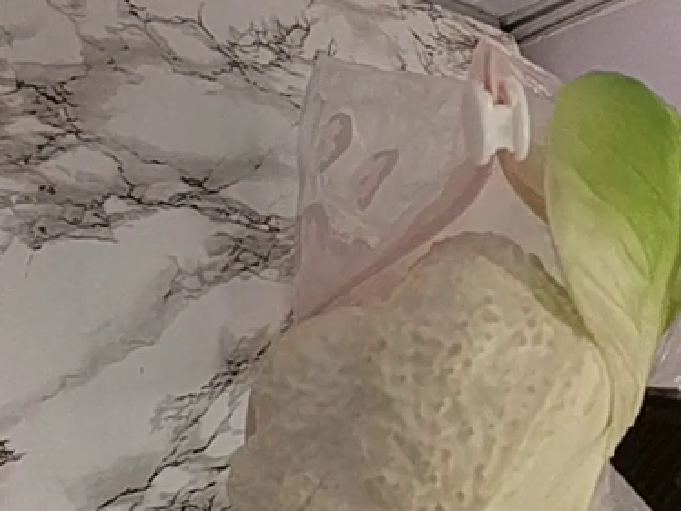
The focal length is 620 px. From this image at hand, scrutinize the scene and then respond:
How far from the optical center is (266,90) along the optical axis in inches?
15.81

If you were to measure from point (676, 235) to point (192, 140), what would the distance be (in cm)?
30.3

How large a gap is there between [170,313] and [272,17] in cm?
22.7

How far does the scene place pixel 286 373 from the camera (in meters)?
0.100

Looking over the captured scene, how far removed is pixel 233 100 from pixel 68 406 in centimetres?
21.2

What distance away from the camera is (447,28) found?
0.569 meters

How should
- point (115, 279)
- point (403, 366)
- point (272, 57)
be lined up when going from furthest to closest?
point (272, 57)
point (115, 279)
point (403, 366)

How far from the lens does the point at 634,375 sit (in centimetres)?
9.4

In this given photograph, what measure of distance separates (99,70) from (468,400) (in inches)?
12.35

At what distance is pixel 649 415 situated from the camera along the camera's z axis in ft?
0.365

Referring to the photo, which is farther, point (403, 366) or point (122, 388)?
point (122, 388)

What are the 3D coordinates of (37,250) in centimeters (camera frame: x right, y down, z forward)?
(-15.1, -0.4, 28.2)

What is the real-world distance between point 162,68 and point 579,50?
19.57 inches

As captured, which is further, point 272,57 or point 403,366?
point 272,57

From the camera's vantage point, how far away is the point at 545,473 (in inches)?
3.15

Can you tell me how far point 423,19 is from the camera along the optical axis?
54.4cm

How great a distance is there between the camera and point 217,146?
1.205 ft

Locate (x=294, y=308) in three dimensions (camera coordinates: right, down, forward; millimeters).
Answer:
(-29, 32, 377)

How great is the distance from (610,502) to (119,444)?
0.549 m

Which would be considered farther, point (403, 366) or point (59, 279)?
point (59, 279)

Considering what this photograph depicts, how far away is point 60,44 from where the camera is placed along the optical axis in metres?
0.309

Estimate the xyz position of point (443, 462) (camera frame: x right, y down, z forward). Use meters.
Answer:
(0.013, 0.027, 0.077)

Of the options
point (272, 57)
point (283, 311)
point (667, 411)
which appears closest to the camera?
point (667, 411)
